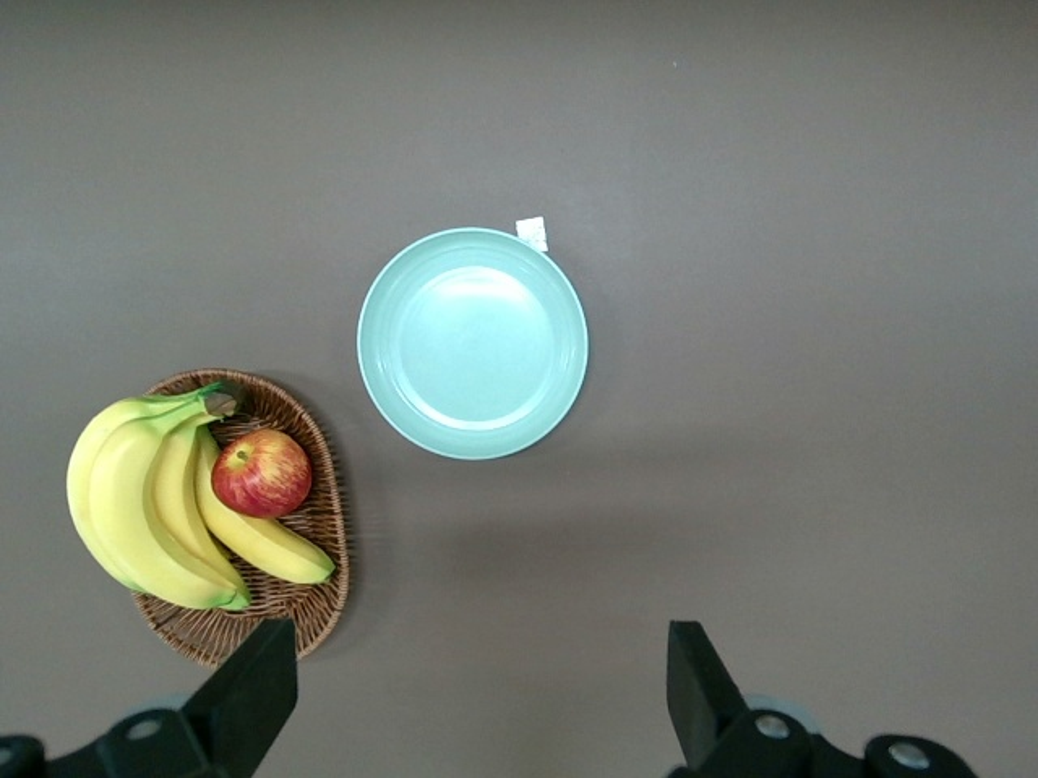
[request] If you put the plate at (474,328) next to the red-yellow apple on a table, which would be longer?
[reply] plate
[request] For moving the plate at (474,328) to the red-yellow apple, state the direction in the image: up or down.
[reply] down
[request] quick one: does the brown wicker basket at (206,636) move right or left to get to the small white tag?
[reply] right
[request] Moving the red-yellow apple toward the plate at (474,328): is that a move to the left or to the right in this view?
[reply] right
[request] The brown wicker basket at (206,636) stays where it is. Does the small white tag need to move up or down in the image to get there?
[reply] down
